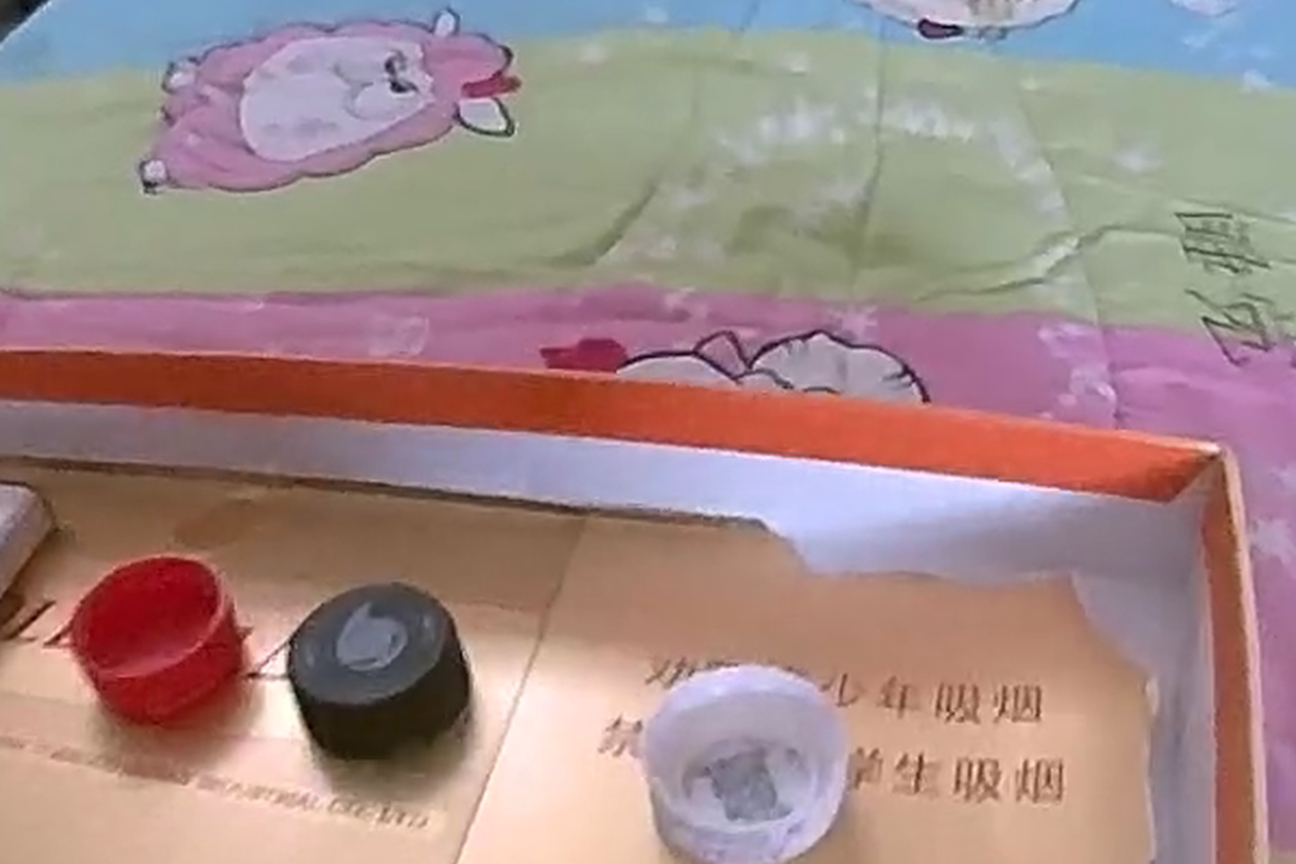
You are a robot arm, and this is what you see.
<question>Would a person carrying the black cap at [372, 667] over to the white cap at [747, 756] have to move it toward the right or the left side of the photo?</question>
<answer>right</answer>
<question>Pick the red cap at [155, 639] as your reference: is the white cap at [747, 756] to the left or to the right in the frame?</question>
<answer>right</answer>
<question>Does the black cap at [372, 667] measure narrower than 4.9 centimeters? Reply YES or NO.</question>
<answer>YES</answer>
